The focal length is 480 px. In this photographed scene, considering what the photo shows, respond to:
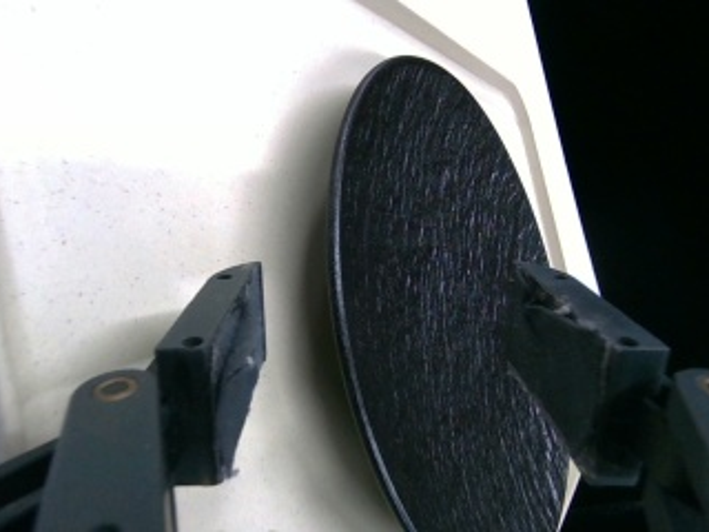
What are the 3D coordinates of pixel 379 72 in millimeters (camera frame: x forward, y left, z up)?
(166, -9, 67)

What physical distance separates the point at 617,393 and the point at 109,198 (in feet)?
0.33

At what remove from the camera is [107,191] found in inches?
3.98

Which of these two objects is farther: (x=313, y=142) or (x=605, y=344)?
(x=313, y=142)

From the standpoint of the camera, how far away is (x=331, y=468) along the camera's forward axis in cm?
14.1

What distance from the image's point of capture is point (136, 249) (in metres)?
0.10

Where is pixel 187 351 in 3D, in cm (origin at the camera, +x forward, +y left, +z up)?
(6.3, 2.2, -1.1)

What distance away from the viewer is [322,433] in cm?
14.1

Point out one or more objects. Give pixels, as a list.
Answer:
- plate (435, 256)

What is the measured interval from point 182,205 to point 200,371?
0.208 feet

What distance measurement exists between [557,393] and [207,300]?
0.06 metres

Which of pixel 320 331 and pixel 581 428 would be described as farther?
pixel 320 331

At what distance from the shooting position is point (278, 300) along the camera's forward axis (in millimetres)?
126

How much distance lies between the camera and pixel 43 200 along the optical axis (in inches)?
3.55

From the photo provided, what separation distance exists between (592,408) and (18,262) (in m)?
0.10

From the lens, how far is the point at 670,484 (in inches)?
2.54

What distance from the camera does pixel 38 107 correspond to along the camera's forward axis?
92 millimetres
